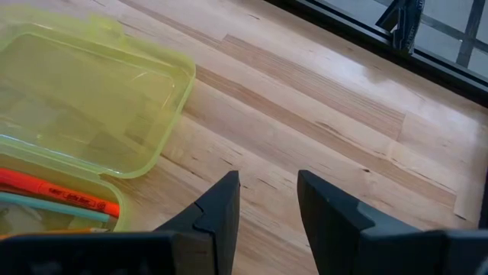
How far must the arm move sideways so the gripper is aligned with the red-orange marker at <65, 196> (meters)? About 0.171 meters to the left.
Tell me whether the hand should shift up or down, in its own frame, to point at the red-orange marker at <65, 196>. Move down.
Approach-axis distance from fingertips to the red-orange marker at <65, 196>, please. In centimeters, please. That'd be 8.5 centimeters.
